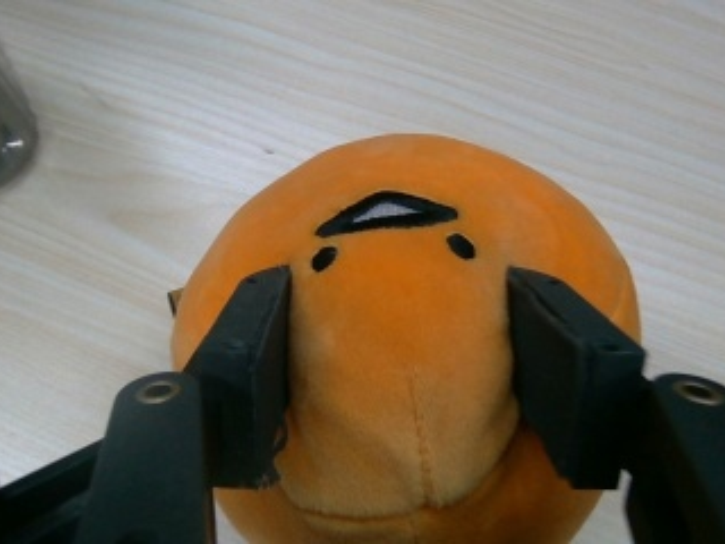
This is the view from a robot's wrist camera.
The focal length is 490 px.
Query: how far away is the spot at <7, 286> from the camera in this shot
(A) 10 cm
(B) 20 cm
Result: B
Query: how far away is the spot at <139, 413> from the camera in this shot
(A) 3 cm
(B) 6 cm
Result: B
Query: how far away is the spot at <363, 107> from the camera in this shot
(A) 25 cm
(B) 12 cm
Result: A
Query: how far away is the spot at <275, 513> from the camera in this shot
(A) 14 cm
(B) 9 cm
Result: B
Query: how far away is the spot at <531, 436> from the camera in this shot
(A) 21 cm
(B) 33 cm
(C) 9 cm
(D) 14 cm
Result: C
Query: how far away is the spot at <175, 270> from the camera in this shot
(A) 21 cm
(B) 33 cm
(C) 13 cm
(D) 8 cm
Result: A
